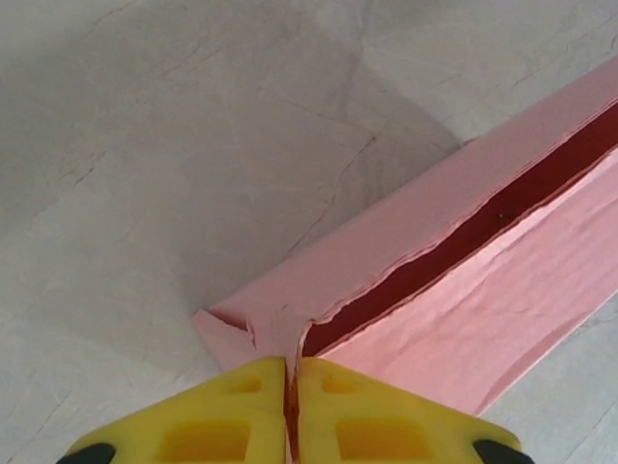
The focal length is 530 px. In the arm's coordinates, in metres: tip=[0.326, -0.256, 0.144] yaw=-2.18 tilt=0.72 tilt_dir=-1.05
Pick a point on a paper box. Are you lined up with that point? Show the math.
Paper box: at (538, 280)
Spot straight below the gripper: (178, 331)
Error right in the image ≈ 0.074 m
Error up in the image ≈ 0.018 m
Image right, in the arm's axes = (cos(yaw), sin(yaw)) = (cos(-2.18), sin(-2.18)) = (-0.572, -0.820)
Image up, in the arm's axes = (-sin(yaw), cos(yaw)) = (0.820, -0.572)
Move = error right · image right + error up · image up = 0.074 · (-0.572, -0.820) + 0.018 · (0.820, -0.572) = (-0.028, -0.071) m
Target = tip + move = (0.326, -0.256) + (-0.028, -0.071) = (0.298, -0.327) m
Distance to move = √((-0.028)² + (-0.071)²) = 0.076 m
Lined up (within 0.02 m)? 0.076 ≥ 0.02, so no
